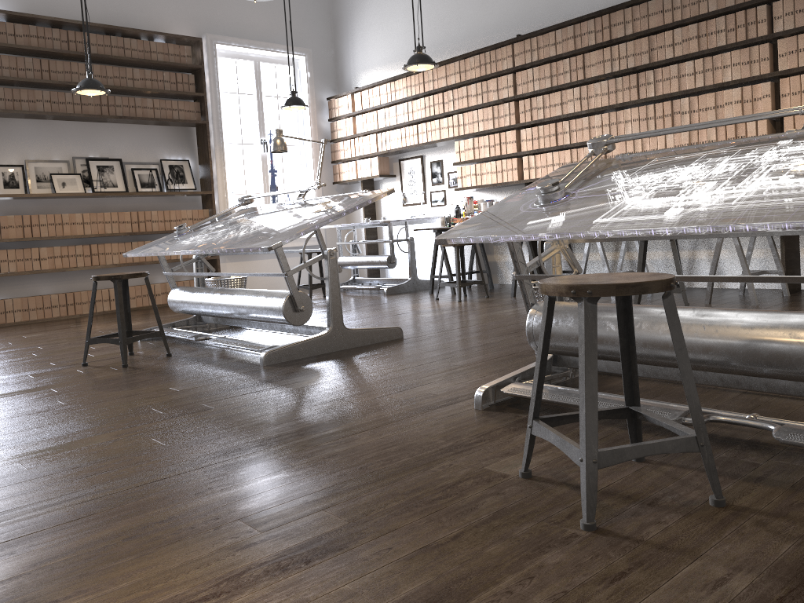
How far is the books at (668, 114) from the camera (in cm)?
567.6
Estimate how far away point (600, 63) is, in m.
6.058
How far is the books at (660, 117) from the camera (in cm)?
573.6
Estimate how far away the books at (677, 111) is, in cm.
562.4
